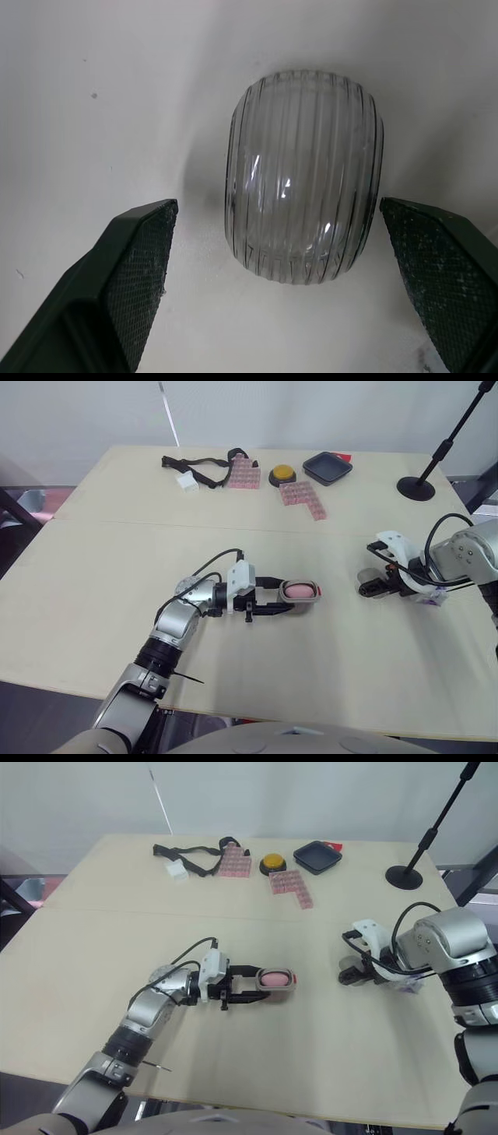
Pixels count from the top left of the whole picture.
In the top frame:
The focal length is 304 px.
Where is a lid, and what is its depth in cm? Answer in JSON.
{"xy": [302, 156], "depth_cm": 7.8}
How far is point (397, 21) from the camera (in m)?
0.08
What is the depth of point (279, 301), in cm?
10.5
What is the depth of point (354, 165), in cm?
8.0
